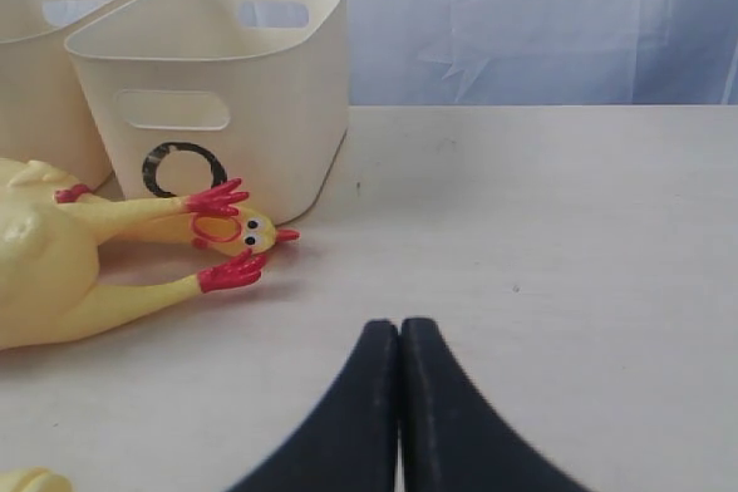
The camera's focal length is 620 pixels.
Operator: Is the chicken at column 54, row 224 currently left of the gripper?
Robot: yes
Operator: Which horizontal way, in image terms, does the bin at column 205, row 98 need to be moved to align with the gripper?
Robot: right
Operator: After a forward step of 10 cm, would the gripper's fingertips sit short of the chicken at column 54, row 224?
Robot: yes
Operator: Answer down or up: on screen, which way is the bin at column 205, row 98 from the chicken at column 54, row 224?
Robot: up
